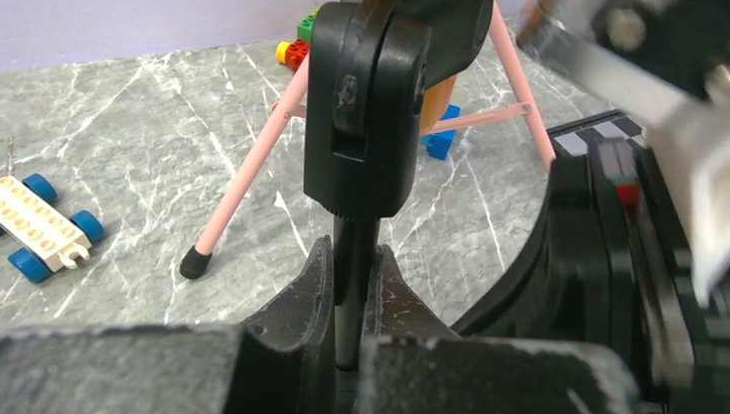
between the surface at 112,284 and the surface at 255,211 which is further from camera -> surface at 255,211
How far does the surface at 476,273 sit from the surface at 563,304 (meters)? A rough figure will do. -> 0.31
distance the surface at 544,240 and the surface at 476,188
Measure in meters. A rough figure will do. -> 0.35
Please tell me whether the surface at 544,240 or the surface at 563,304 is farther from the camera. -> surface at 544,240
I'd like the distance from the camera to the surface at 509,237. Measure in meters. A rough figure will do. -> 0.44
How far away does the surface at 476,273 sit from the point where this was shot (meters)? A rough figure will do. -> 0.40
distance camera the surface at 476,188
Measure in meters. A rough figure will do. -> 0.47
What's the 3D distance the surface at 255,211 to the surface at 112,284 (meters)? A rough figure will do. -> 0.13
